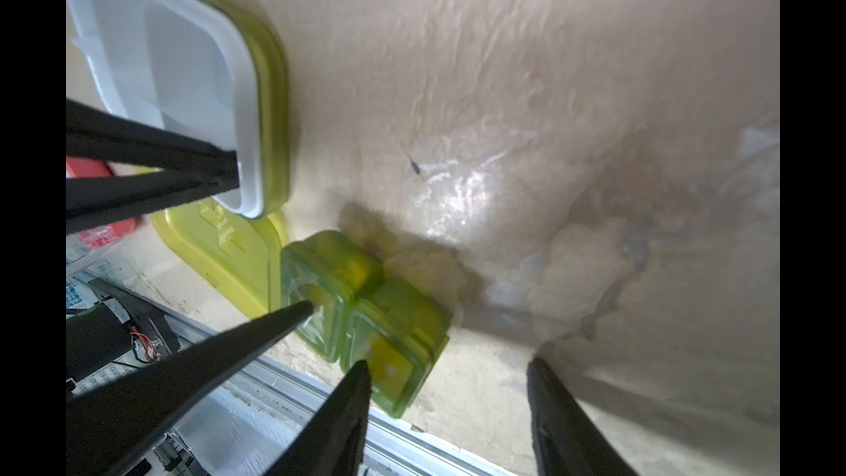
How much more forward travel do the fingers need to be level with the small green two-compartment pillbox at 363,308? 0.8 centimetres
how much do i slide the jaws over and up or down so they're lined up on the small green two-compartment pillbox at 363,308 2.9 centimetres to the left, 2.1 centimetres up
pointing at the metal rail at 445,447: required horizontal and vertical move 0.4 centimetres to the left, 7.8 centimetres down
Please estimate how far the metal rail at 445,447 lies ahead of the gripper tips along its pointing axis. 2.1 centimetres
